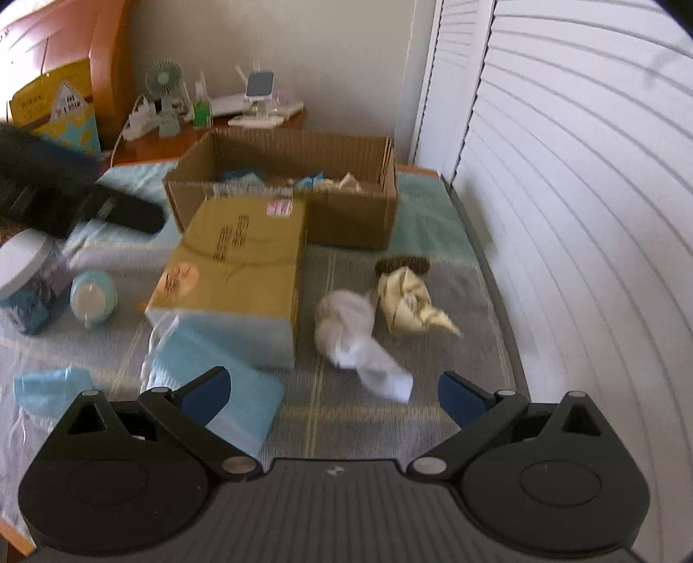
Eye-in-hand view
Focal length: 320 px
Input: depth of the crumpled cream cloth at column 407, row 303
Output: 22.0 cm
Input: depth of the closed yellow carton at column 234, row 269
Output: 20.0 cm
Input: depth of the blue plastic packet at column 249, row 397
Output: 17.6 cm
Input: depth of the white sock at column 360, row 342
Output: 19.7 cm
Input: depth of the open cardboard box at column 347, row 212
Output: 27.5 cm
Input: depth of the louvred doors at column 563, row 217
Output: 19.4 cm
